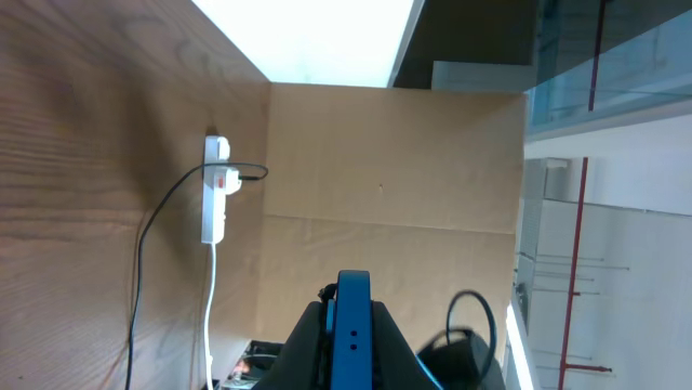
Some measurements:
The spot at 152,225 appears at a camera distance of 50.7 centimetres.
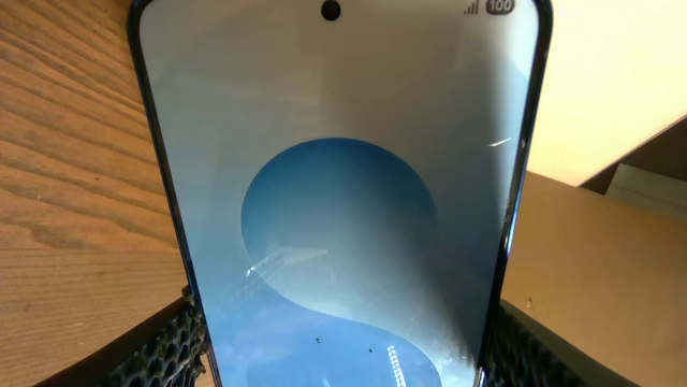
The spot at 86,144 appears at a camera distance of 18.3 centimetres.
